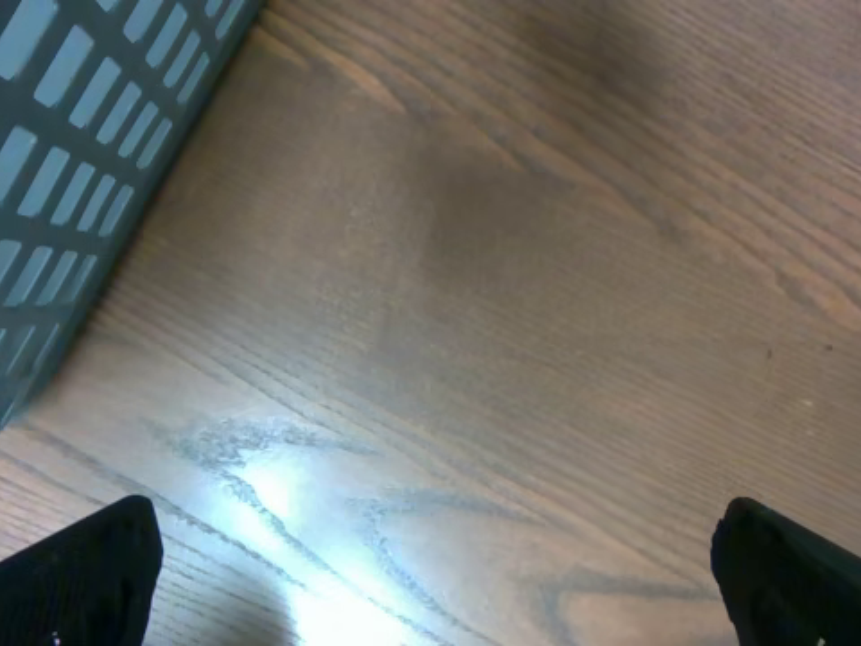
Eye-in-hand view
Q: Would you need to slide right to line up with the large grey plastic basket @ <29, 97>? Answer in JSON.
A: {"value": false}
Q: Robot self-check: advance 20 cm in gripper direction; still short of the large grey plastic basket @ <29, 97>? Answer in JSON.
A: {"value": false}
